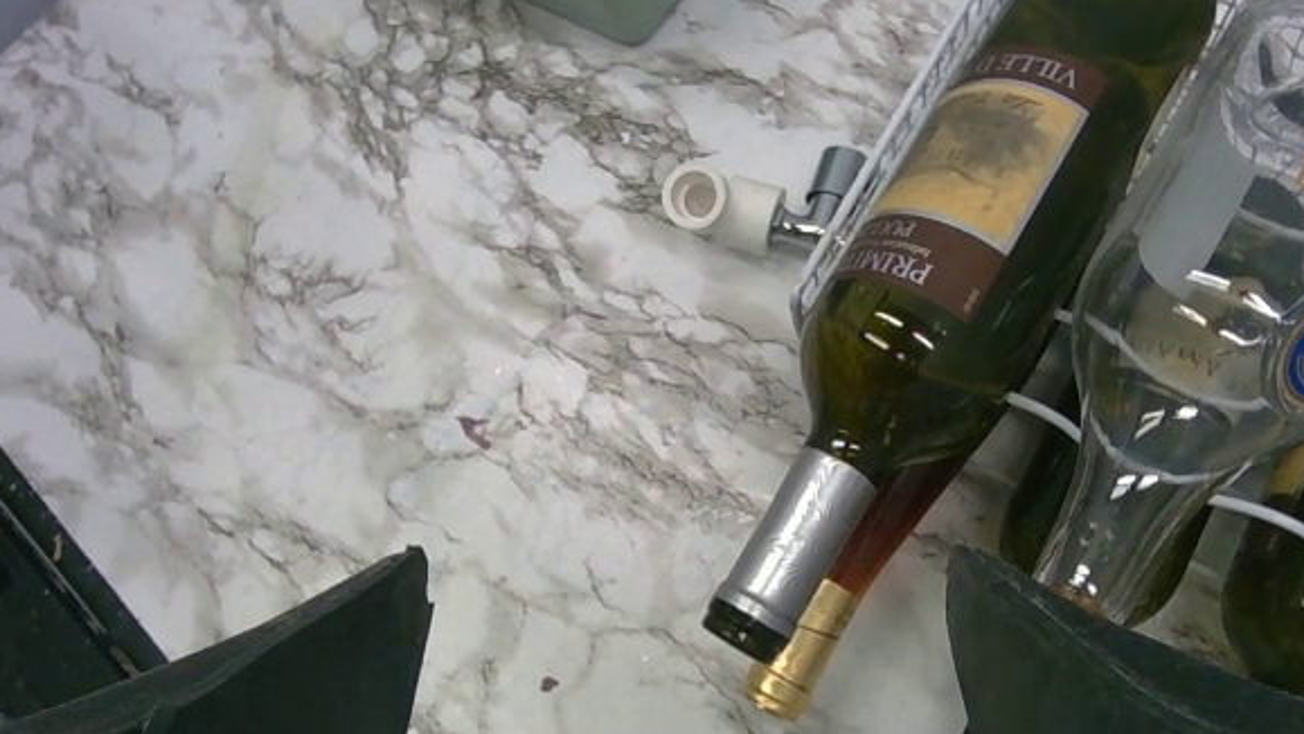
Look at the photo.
Taking the green wine bottle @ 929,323 as reference, the white fitting appears on the left side in the photo.
The gold cap @ 780,685 is the target; the vertical direction the green wine bottle needs to travel in the image is down.
From the gold cap @ 780,685, the spot where the white fitting @ 728,210 is lies, in the camera's frame, 21 mm to the left, 225 mm up and 76 mm forward.
